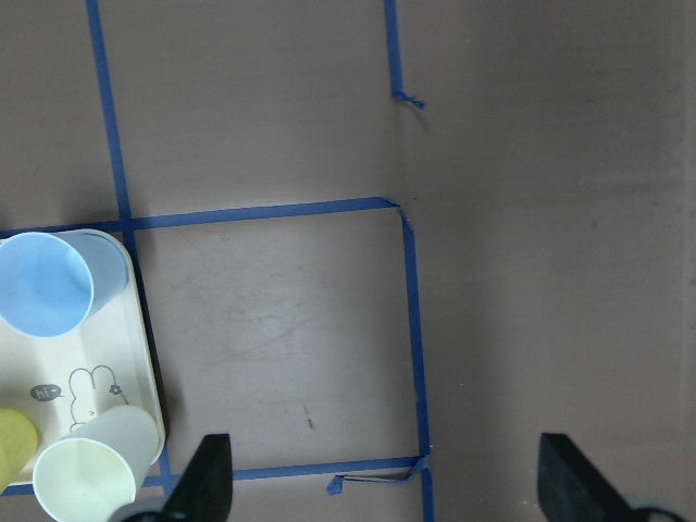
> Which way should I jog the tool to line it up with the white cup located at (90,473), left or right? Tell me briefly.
Left, as far as I can tell.
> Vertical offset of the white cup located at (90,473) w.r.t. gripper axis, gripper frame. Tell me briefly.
It's 15 centimeters down.
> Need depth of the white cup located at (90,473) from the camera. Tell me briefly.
Looks like 43 centimeters.
